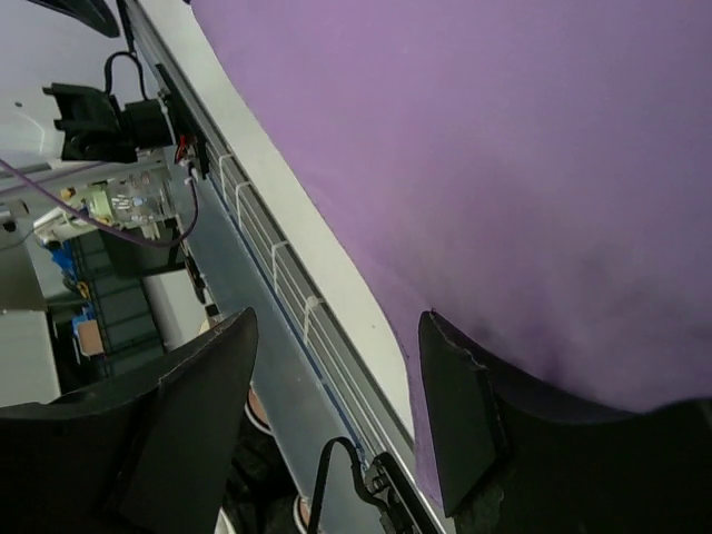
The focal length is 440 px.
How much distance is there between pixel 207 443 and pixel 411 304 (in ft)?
0.34

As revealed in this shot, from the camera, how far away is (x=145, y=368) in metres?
0.09

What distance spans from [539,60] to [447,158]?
0.04m

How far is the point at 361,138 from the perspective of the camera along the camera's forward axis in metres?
0.18

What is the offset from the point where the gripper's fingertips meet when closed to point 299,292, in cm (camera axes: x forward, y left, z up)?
(22.8, 4.3, 0.1)

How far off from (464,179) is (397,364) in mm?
131

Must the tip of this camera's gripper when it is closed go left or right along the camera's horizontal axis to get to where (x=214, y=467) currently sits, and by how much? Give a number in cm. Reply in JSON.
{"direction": "left", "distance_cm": 2.8}

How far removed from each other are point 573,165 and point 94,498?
0.378 feet

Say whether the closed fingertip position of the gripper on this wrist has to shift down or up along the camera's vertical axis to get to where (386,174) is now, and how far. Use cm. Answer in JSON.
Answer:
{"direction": "up", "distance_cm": 5.5}

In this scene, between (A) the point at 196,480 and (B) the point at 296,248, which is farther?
(B) the point at 296,248

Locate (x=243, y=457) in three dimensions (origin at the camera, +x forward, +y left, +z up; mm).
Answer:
(1111, 291, -472)

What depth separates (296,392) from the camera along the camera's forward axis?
0.51 meters

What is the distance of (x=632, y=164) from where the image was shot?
93 mm

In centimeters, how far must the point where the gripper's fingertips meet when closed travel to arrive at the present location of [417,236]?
4.5

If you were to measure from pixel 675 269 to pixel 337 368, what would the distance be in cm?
27.7

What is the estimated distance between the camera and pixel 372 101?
0.16 metres

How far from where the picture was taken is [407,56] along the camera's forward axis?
14.0cm

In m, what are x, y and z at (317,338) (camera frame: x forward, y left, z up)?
(0.373, 0.033, -0.056)

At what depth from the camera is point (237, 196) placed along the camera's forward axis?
461mm

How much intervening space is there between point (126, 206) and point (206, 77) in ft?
2.35

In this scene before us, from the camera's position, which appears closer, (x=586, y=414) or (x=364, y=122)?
(x=586, y=414)

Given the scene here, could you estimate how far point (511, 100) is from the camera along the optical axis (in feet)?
0.37

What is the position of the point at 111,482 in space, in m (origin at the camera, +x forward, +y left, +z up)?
(0.062, 0.035, -0.030)

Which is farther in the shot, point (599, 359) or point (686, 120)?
point (599, 359)

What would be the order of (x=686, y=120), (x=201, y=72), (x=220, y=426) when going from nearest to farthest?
1. (x=686, y=120)
2. (x=220, y=426)
3. (x=201, y=72)

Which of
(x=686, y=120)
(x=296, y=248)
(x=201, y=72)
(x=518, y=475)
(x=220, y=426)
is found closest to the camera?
(x=518, y=475)

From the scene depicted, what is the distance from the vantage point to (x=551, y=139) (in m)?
0.11
